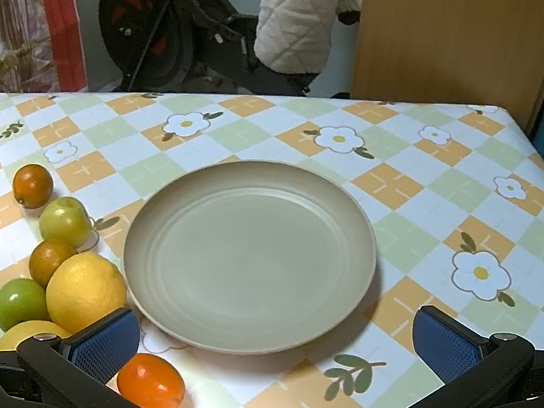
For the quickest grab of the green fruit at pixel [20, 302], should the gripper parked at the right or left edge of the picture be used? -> left
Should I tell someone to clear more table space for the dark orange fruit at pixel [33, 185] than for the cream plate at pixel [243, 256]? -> no
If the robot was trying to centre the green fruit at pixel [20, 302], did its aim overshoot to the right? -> yes
